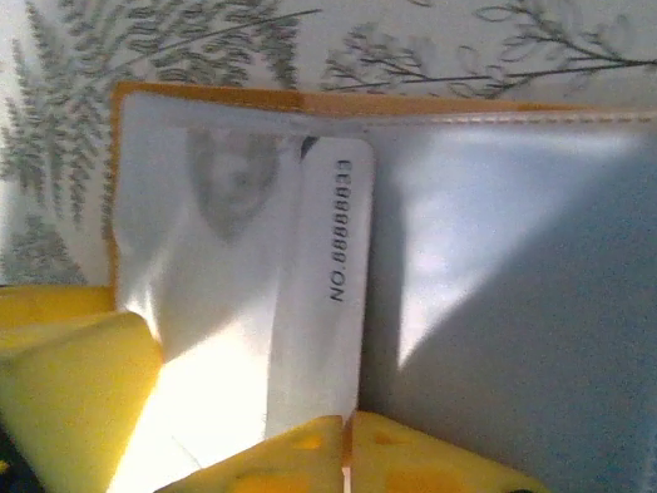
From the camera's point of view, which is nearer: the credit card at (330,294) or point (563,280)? Point (563,280)
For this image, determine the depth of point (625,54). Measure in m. Approx. 0.066 metres
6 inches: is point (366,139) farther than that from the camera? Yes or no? No
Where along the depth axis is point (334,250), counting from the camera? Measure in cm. Approx. 8.8 centimetres
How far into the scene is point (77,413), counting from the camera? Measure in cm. Approx. 9.3 centimetres
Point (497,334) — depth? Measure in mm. Approx. 76 millimetres
